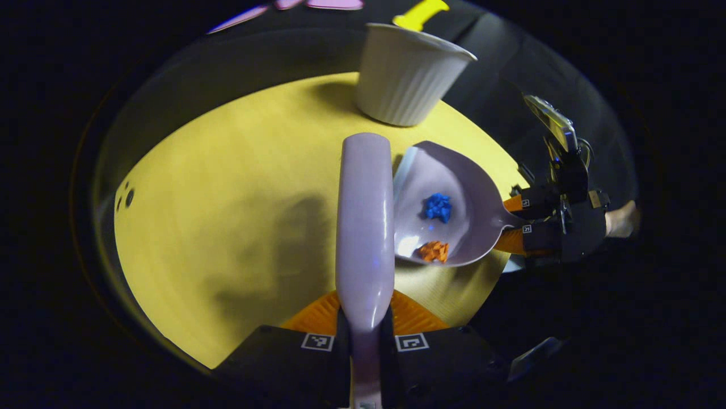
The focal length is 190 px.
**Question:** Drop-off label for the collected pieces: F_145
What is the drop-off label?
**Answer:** F_145

**Question:** What's the straight distance from the point at 458,222 over to the point at 364,227?
**Answer:** 20.3 centimetres.

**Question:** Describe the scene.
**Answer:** A wrist-mounted wide-angle camera looks down on a yellow surface, with a gripper in the foreground holding a long pale handle. Another gripper on the right holds a pale scoop-shaped pan containing a blue piece and an orange piece. A ribbed white container stands at the far side, and the surroundings are dark.

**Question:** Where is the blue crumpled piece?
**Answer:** It is in the pale dustpan-like scoop, next to an orange piece.

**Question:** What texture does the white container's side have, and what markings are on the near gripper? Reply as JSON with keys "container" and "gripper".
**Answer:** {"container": "vertical ribs", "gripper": "black and white square tags"}

